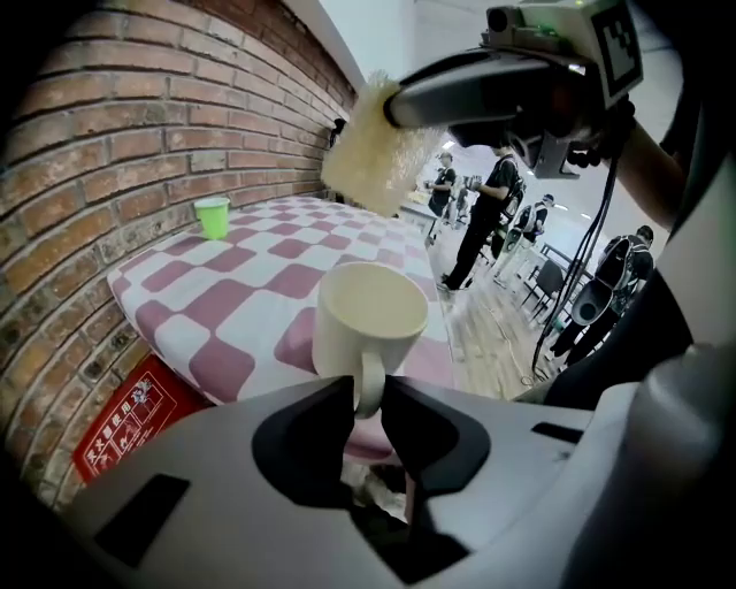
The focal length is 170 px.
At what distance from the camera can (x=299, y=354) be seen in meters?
0.168

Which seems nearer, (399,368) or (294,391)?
(294,391)

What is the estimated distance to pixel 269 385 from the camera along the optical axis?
13.5 cm

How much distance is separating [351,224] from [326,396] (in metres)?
0.544

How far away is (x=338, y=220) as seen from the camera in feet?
1.828

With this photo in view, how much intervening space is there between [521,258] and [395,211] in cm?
411.7

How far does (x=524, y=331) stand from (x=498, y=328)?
536mm

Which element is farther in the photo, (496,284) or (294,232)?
(496,284)

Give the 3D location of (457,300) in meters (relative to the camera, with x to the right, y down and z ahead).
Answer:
(1.027, 0.096, 1.897)

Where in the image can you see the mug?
(369, 322)

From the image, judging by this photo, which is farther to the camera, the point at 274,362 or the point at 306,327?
the point at 306,327

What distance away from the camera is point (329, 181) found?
0.117 m

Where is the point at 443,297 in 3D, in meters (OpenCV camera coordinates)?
(0.842, 0.054, 1.878)

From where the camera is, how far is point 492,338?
58.74 inches

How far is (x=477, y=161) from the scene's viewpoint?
106.72 inches

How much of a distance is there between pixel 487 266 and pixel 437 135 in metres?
4.227

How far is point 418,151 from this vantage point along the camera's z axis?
0.347ft

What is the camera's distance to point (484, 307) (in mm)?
1941
